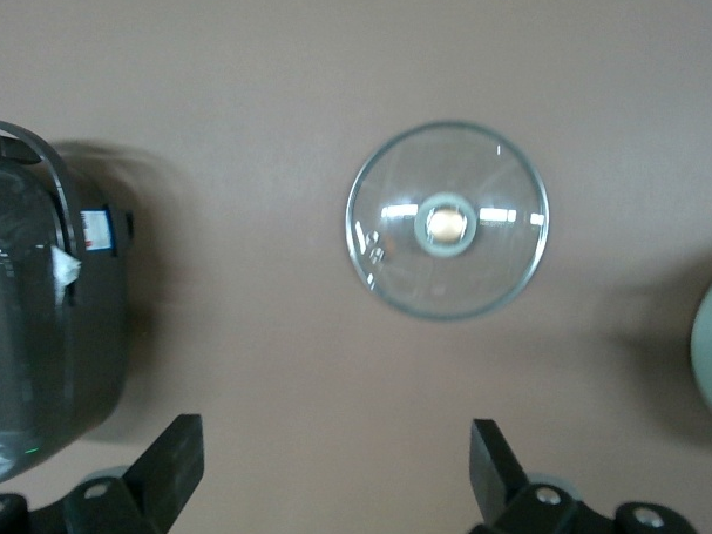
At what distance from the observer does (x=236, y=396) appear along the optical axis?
613mm

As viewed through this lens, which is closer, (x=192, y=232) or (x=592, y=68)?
(x=592, y=68)

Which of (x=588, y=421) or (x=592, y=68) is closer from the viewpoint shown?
(x=592, y=68)

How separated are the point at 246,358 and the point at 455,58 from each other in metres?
0.456

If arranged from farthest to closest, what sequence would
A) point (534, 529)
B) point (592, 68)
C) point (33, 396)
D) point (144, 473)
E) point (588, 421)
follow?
1. point (588, 421)
2. point (592, 68)
3. point (33, 396)
4. point (144, 473)
5. point (534, 529)

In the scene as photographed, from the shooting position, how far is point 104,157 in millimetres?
599

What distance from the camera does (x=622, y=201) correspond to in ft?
1.710

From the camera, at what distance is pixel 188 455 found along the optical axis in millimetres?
139

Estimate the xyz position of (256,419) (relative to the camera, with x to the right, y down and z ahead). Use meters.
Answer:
(-0.134, 0.206, 0.613)

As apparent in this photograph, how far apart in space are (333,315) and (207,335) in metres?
0.174

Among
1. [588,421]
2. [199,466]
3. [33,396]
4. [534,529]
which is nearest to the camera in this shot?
[534,529]

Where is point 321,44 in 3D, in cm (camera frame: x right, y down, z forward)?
(-4.1, -26.8, 54.7)

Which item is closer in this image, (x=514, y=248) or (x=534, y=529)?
(x=534, y=529)

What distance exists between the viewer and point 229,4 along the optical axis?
557 mm

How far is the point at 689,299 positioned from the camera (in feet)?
1.715

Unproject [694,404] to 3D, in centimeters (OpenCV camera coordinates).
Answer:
(41.1, 16.6, 53.5)

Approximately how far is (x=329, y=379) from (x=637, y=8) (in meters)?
0.565

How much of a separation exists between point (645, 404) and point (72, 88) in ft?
2.714

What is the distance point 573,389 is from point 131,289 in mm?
585

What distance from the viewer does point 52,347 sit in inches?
17.97

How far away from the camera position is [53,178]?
0.472 metres

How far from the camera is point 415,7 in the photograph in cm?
52.9

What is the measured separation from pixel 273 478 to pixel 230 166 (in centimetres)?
42.1
